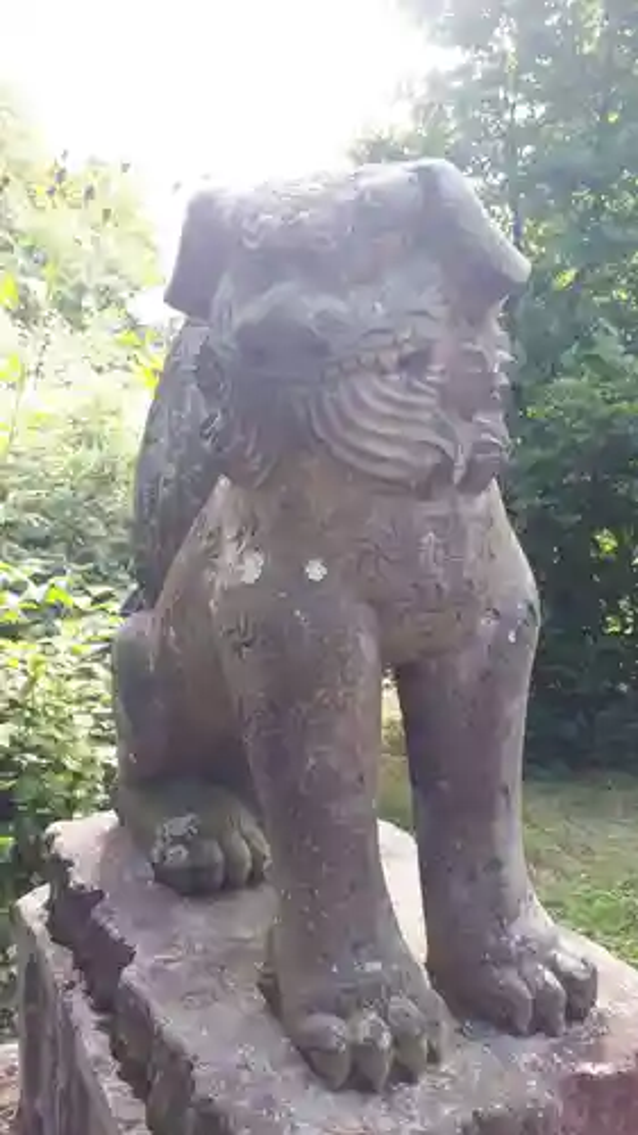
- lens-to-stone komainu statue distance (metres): 1.77
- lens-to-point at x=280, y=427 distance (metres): 1.70
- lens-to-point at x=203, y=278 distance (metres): 1.77
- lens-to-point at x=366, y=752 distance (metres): 1.81
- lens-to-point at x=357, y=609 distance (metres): 1.78
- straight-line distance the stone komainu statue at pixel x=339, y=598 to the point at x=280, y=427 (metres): 0.16
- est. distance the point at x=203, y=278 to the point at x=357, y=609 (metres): 0.31
